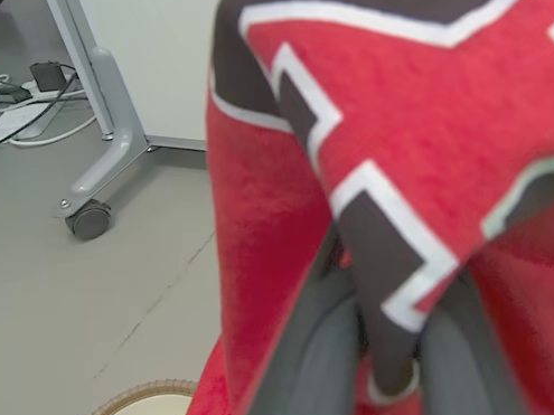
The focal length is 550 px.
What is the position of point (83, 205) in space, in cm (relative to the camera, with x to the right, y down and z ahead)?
(-29.2, -0.7, 91.9)

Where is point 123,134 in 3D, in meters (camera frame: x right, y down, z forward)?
(-0.256, -0.127, 0.993)

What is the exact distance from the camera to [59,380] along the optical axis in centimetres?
73.8

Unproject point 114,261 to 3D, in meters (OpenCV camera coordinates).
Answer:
(-0.237, 0.077, 0.889)

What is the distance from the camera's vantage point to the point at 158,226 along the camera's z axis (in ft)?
3.05

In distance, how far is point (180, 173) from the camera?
103.6cm

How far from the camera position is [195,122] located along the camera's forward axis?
936 millimetres

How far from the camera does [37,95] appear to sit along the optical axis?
1.37m

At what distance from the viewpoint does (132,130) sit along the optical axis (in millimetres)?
995

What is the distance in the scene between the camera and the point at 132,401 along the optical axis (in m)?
0.50

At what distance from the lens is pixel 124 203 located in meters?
1.00

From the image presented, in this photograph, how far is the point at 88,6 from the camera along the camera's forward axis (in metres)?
0.88
